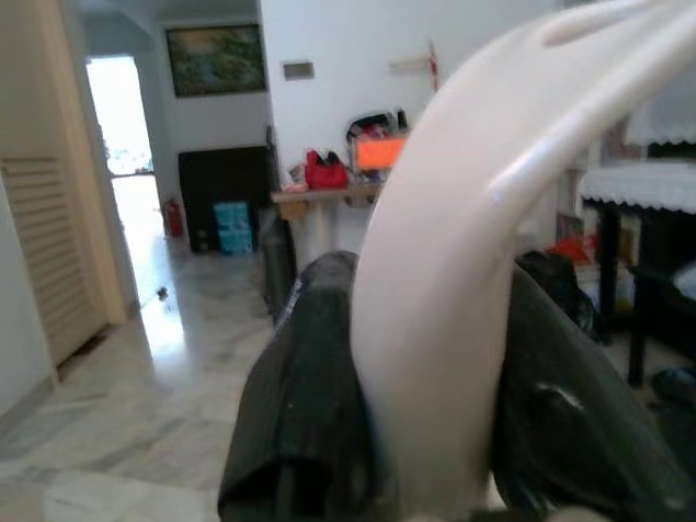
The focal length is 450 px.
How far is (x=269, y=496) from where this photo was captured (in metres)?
0.07

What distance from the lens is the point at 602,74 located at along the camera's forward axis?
6.6 cm

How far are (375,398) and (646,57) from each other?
0.204 ft

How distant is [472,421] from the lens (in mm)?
63

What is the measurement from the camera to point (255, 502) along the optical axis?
0.07 m

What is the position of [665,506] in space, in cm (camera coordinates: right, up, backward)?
(5.9, -4.5, -8.3)

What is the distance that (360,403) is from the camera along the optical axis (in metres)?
0.06

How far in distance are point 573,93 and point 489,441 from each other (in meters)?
0.05

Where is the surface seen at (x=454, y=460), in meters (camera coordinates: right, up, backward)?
(0.015, -0.029, -0.064)

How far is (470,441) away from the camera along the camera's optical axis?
64 mm

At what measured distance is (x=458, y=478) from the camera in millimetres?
66

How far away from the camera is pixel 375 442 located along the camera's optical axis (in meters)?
0.06

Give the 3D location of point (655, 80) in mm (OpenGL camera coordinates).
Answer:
(46, 27, -66)

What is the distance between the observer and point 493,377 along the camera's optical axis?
62 mm
